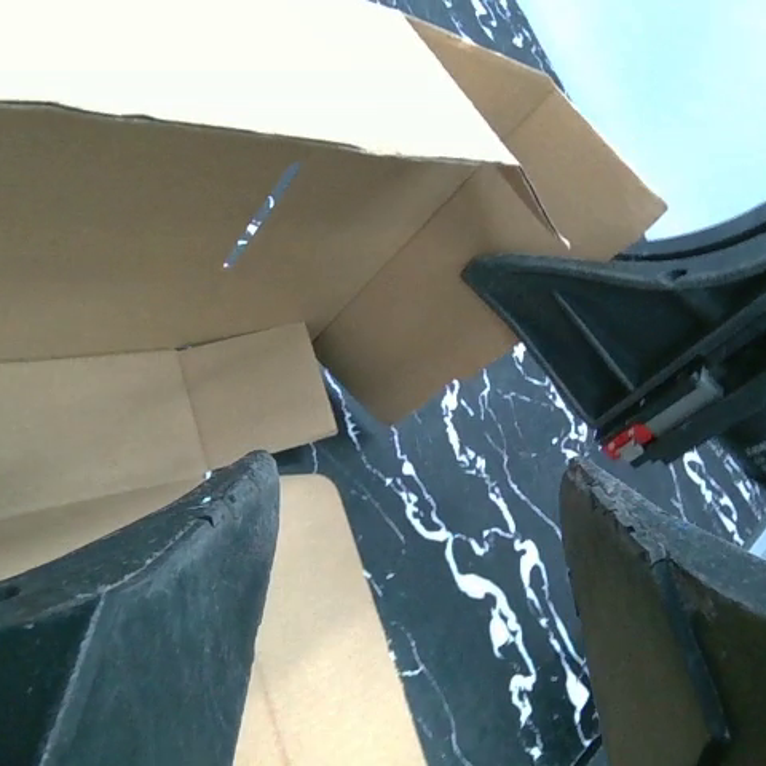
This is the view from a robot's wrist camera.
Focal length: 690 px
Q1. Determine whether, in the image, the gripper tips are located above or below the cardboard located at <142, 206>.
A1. In the image, the gripper tips are below the cardboard located at <142, 206>.

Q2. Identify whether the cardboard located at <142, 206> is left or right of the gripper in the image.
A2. Left for the cardboard located at <142, 206>.

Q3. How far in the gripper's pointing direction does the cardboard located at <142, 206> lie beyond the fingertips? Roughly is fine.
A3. 9 centimetres ahead.

